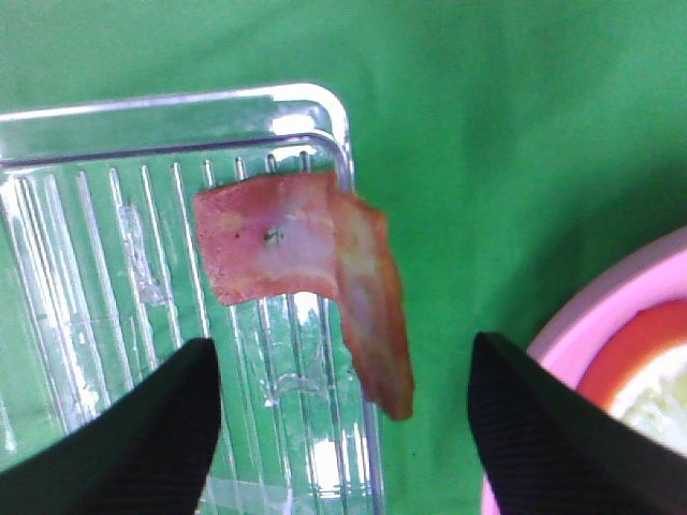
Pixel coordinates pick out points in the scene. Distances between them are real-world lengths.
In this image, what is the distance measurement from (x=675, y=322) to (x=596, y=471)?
12.8cm

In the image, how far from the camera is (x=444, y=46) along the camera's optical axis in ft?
0.54

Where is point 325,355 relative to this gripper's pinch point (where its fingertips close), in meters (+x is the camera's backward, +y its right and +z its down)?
(-0.075, -0.006, 0.013)

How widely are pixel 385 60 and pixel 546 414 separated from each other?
119 mm

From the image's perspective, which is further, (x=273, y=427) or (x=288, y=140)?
(x=273, y=427)

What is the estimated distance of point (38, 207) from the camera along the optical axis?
18.6 cm

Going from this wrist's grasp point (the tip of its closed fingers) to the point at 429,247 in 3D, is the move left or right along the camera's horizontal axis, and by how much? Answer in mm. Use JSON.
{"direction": "right", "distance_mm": 31}

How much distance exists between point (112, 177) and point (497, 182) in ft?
0.43

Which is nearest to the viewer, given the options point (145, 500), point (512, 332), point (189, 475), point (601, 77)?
point (145, 500)

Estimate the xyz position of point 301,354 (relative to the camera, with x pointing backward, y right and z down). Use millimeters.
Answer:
(-197, -15, 45)

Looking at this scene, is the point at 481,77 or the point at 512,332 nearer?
the point at 481,77

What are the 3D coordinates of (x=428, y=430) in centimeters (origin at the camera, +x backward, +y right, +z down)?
(-20.3, 3.3, 7.5)

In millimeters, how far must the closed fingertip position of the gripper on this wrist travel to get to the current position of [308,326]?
74

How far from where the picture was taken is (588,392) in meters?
0.18

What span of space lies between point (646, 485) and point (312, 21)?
0.480 ft

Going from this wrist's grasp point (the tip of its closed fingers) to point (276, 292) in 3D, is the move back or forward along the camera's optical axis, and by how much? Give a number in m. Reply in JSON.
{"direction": "forward", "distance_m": 0.068}

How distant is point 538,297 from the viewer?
7.31 inches

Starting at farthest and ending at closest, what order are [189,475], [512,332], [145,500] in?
[512,332] > [189,475] > [145,500]

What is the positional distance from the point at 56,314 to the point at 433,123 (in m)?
0.15

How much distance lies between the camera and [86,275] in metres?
0.19

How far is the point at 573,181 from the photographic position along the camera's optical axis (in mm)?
174

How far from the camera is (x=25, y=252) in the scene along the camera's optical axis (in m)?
0.19

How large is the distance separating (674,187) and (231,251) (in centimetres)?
14.8

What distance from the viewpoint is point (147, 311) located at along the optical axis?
195 mm

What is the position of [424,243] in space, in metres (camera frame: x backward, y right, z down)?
(-0.182, 0.029, 0.003)

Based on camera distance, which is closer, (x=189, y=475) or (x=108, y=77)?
(x=189, y=475)

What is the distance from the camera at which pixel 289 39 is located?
16.6 cm
